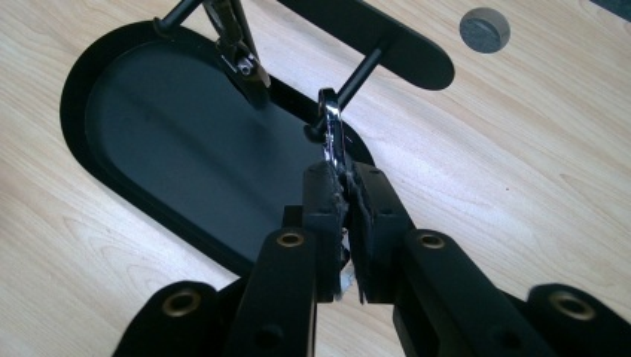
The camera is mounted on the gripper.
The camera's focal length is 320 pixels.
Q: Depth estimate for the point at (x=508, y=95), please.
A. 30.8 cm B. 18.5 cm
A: A.
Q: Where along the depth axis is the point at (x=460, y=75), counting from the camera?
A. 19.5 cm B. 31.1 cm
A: B.
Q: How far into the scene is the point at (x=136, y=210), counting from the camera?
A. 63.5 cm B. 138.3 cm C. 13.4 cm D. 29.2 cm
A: D.
